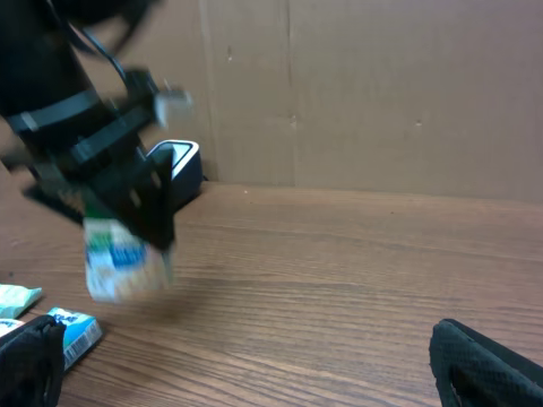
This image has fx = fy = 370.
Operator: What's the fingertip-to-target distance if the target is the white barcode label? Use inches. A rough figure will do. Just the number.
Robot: 12
